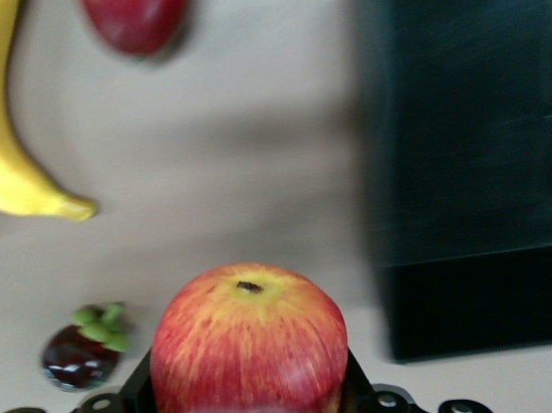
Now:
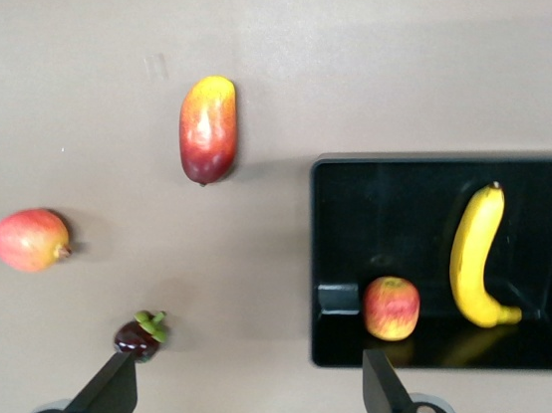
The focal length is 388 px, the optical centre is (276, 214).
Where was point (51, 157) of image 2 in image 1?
out of view
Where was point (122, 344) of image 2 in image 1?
[54, 368]
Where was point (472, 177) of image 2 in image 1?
out of view
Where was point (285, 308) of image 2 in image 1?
[313, 267]
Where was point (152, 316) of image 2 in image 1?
[102, 313]
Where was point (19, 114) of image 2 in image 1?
out of view
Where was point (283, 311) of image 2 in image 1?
[310, 274]
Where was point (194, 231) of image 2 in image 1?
[143, 160]
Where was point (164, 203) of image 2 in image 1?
[79, 116]
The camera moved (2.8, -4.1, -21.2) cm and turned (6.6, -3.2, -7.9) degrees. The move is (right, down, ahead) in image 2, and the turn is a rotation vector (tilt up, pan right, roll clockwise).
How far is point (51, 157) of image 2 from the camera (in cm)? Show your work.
Match in image 1: out of view, so can't triangulate
Depth ≈ 49.0 cm
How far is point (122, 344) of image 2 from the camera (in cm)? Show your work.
Match in image 1: (54, 368)
Lens distortion: small
With the camera's turn undone = (54, 368) rotated by (-6.6, 3.2, 7.9) degrees = (50, 384)
Disparity in x = 50 − 122 = -72 px
Pixels from centre = 50 − 276 = -226 px
Depth = (focal length × move right − pixels from centre × move ahead) / disparity = (388 × 2.8 − (-226) × (-21.2)) / (-72) = (1086.4 − 4791.2) / (-72) = -3704.8 / (-72) = 51.5 cm
